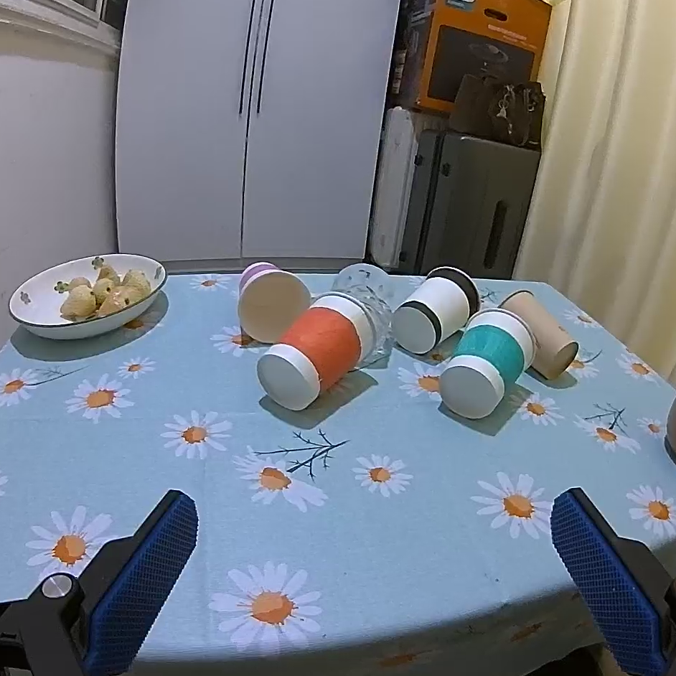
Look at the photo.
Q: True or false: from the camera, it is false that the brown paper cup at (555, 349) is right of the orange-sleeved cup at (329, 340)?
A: false
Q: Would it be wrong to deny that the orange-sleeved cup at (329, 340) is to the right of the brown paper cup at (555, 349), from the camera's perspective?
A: no
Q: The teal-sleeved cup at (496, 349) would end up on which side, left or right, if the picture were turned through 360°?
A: right
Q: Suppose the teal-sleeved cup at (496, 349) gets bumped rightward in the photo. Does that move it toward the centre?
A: no
